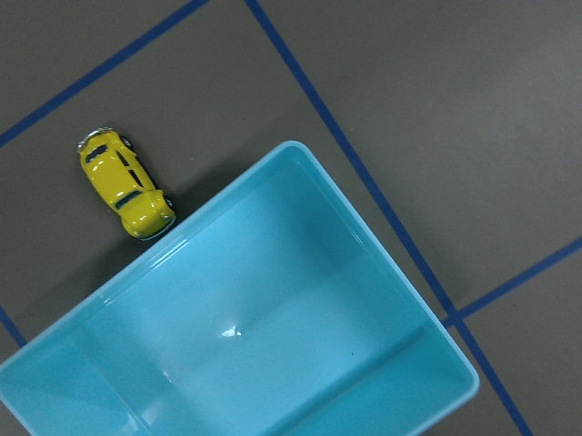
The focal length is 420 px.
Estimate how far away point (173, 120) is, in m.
0.403
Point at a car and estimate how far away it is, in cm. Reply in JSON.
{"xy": [112, 167], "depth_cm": 36.7}
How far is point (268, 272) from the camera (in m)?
0.408
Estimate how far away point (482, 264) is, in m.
0.402
